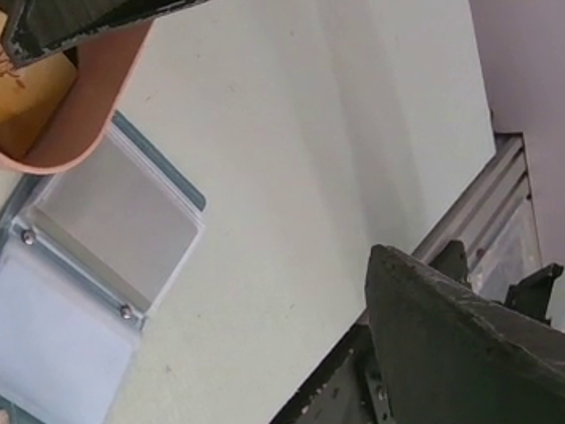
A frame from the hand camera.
Is pixel (284, 241) less than 91 centimetres out from the lens? Yes or no?
Answer:
Yes
What's the distance to pixel (509, 212) from the camera position? Reply in plain English.
Answer:
Pixel (509, 212) sits about 79.3 centimetres away.
Estimate the distance from the camera to pixel (98, 330). Reply in plain English.
Answer:
Close to 32.4 centimetres.
Is the camera closer to pixel (191, 331) than to pixel (93, 399)? Yes or no?
Answer:
No
How far is pixel (143, 95) from me, looking through this camera? Reply in plain English.
Answer:
The depth is 35.9 centimetres.
camera to pixel (134, 134) distance pls
Reply in plain English.
Answer:
34.5 centimetres from the camera.
Say how far pixel (284, 241) is from pixel (191, 331). Reply in plain English.
Answer:
Around 10.1 centimetres.
